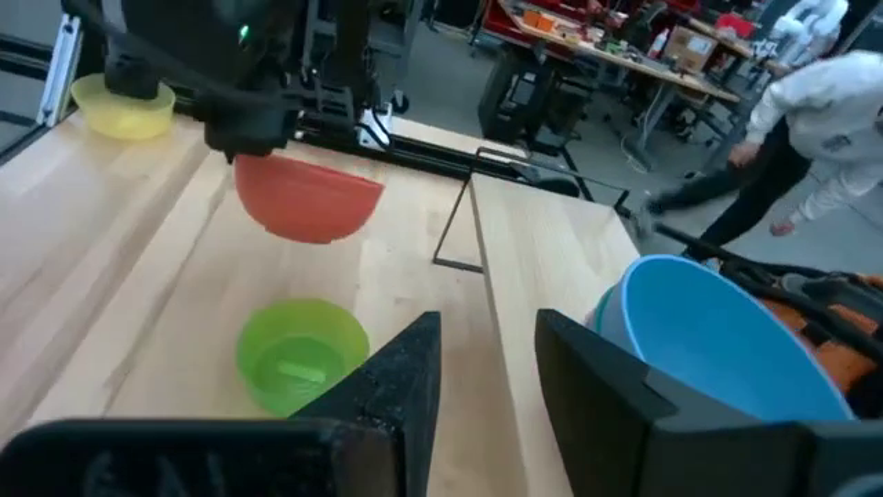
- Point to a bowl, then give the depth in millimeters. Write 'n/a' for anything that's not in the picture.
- 306,196, 389 millimetres
